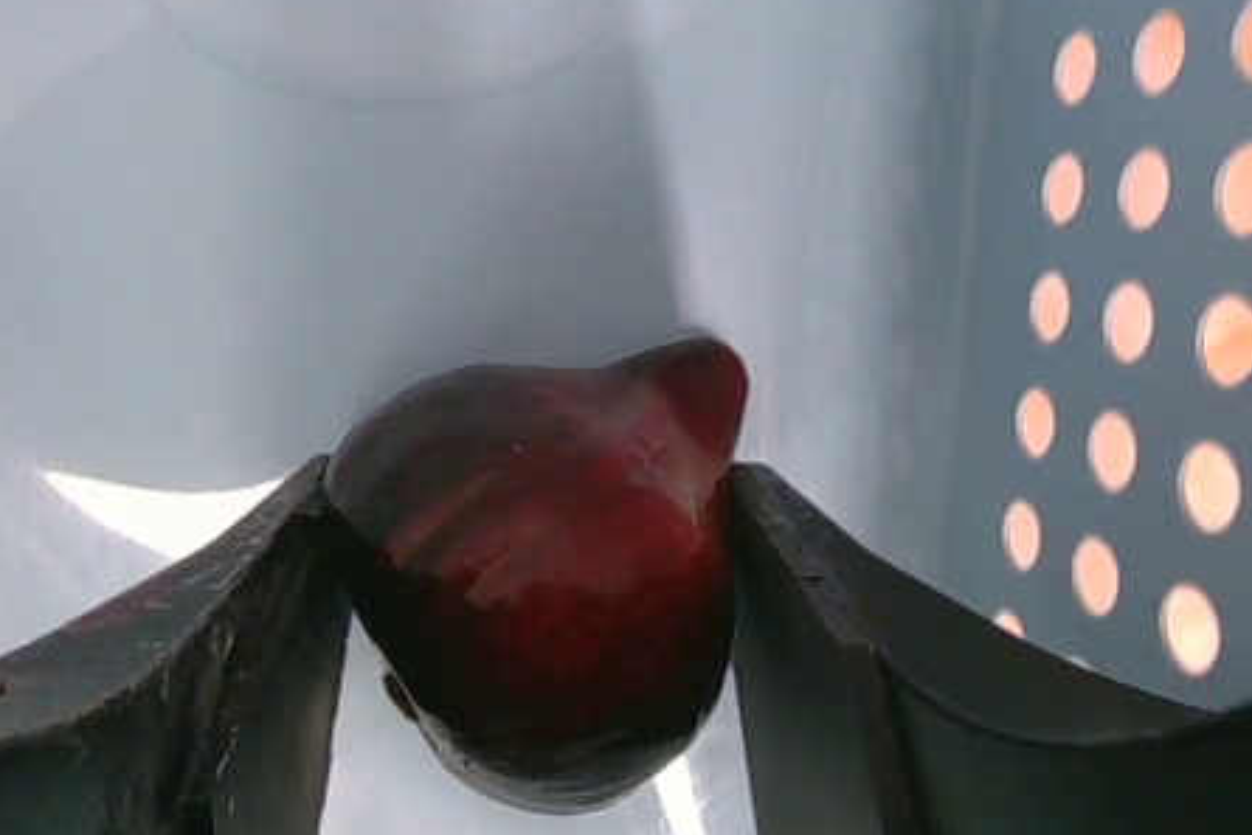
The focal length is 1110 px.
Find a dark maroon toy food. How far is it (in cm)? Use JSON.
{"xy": [541, 560], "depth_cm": 11.2}
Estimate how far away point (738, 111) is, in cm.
15.1
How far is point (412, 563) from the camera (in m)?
0.11
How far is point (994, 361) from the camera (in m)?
0.15
